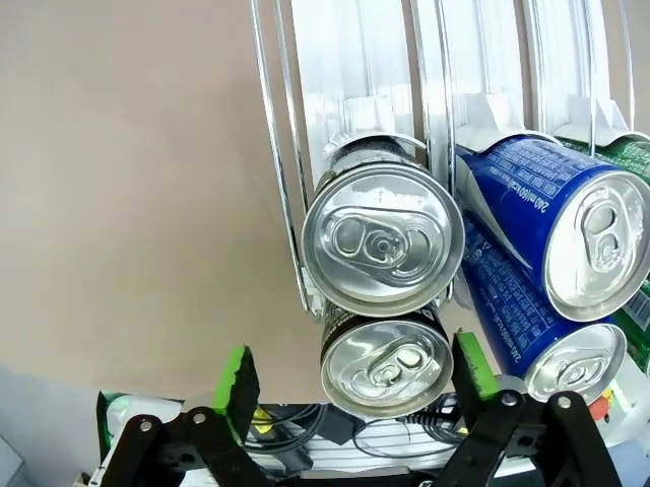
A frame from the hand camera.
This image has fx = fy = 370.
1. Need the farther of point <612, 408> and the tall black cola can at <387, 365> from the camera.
Point <612, 408>
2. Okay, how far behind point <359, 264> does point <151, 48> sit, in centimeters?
8.4 cm
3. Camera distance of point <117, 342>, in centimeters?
30.8 cm
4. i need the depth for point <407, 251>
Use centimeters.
11.7 cm
